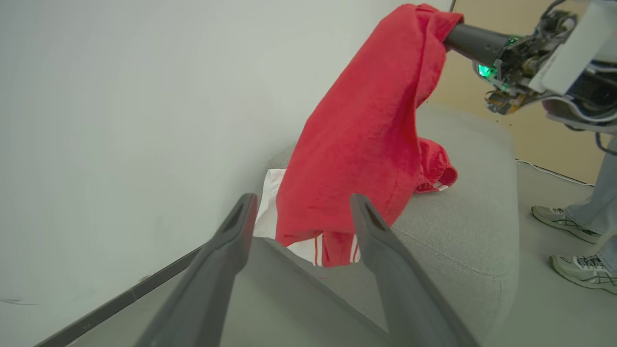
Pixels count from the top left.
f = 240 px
dist the spot at <250, 60> to the spot at <179, 77> (mm): 159
deeper object, the spot at <537, 170> vs the spot at <90, 132>: spot at <537, 170>
deeper object, the spot at <83, 61> vs the spot at <250, 60>: spot at <250, 60>
estimated depth of the spot at <477, 267> (mm): 344
more distant: the spot at <179, 77> or the spot at <246, 55>: spot at <246, 55>
